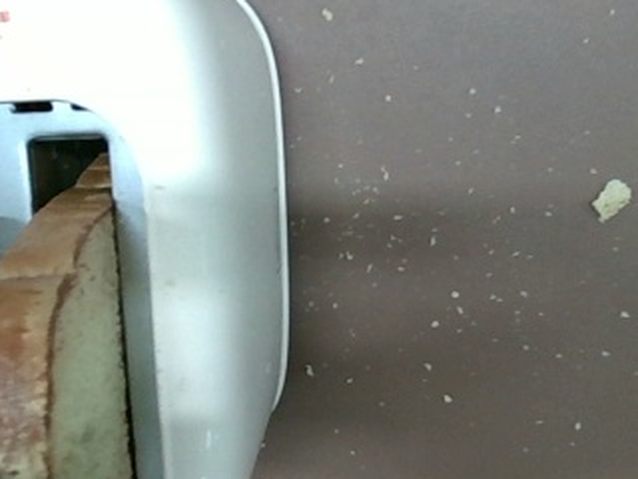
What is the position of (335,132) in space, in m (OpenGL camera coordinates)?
(0.007, 0.051, -0.374)

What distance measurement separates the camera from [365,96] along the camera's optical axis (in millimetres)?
370

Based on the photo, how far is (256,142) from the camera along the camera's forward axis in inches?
11.24

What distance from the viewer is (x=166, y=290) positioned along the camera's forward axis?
22.5 centimetres

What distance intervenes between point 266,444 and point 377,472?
0.060 metres

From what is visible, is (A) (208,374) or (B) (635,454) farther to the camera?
(B) (635,454)

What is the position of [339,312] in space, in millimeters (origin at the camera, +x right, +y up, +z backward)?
(10, -36, -392)

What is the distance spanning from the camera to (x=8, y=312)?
16.4 centimetres

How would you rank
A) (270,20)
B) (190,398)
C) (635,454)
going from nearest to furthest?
(190,398) → (270,20) → (635,454)

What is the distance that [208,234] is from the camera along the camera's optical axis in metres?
0.227

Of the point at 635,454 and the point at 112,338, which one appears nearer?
the point at 112,338

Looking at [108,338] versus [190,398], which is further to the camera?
[190,398]

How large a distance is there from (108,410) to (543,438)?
261 millimetres

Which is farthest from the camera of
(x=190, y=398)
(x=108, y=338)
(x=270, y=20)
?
(x=270, y=20)

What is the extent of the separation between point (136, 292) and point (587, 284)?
0.784ft

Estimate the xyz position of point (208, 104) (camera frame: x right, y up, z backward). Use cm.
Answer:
(-3.3, 4.0, -22.5)

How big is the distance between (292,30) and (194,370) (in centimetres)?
19.4

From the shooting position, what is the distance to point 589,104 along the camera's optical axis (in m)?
0.366

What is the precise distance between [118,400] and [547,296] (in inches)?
9.27

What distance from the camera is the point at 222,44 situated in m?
0.246

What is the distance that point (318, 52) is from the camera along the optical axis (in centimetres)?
36.7

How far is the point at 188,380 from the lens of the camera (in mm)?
232

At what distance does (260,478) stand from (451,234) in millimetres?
163
